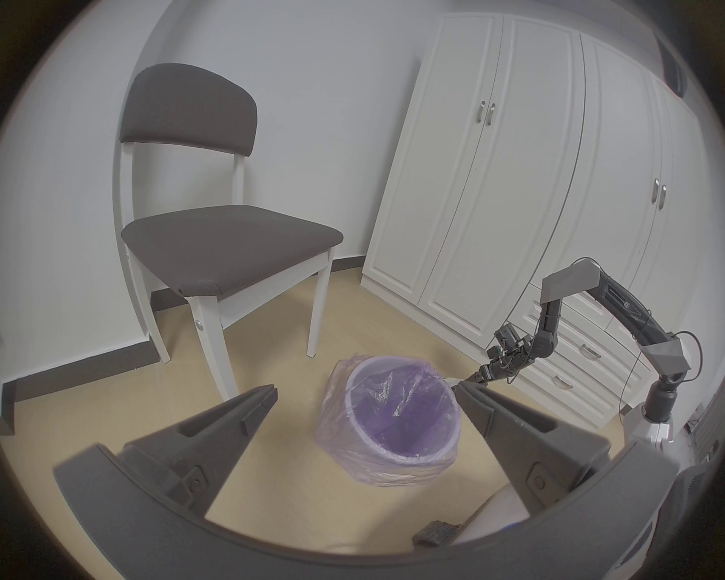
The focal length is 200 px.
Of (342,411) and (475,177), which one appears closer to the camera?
(342,411)

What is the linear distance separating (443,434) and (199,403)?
0.584 metres

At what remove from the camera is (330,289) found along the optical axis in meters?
1.093

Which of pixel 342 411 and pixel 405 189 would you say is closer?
pixel 342 411

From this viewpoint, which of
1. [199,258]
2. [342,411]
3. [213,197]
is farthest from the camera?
[213,197]

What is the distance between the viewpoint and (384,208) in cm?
99.3

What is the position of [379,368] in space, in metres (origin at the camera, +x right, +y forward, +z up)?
(0.035, 0.385, -0.158)

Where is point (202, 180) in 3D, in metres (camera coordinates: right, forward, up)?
(-0.570, 0.514, 0.395)

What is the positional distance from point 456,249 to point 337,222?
67.6 centimetres

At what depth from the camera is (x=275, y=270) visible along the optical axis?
0.825 ft

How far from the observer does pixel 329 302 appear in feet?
3.211

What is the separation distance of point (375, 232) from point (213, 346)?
977mm

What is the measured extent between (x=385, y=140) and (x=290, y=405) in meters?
1.393

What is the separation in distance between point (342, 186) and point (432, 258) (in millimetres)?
617

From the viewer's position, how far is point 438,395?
36.5 cm

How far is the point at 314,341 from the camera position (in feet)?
2.014

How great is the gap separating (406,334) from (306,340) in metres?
0.466

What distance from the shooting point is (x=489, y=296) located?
2.435ft

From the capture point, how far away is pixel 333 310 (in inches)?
36.46

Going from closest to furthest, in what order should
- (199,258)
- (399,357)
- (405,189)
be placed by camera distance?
(199,258)
(399,357)
(405,189)

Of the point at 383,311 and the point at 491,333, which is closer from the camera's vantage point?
the point at 491,333

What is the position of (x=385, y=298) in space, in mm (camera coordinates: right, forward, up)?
(135, 1126, -43)

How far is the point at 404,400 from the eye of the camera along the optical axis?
0.370 m
